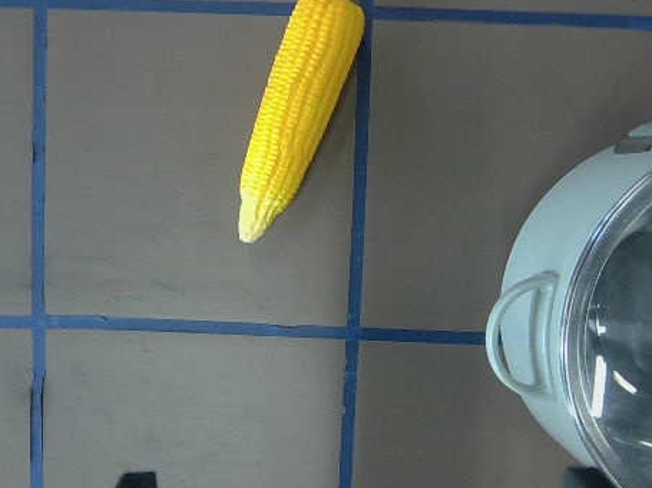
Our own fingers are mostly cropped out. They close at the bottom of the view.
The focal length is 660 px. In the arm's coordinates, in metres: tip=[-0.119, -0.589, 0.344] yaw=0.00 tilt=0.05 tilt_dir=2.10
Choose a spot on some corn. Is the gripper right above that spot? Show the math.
Corn: at (317, 52)
Going straight down, the gripper lands at: (331, 293)
Offset right in the image ≈ -0.008 m
Offset up in the image ≈ 0.169 m
Image right, in the arm's axes = (cos(yaw), sin(yaw)) = (cos(0.00), sin(0.00)) = (1.000, 0.000)
Image up, in the arm's axes = (-sin(yaw), cos(yaw)) = (0.000, 1.000)
Move = offset right × image right + offset up × image up = -0.008 × (1.000, 0.000) + 0.169 × (0.000, 1.000) = (-0.008, 0.169) m
Target = tip + move = (-0.119, -0.589) + (-0.008, 0.169) = (-0.127, -0.420) m
Distance to move = √((-0.008)² + 0.169²) = 0.169 m
Lined up (within 0.02 m)? 0.169 ≥ 0.02, so no
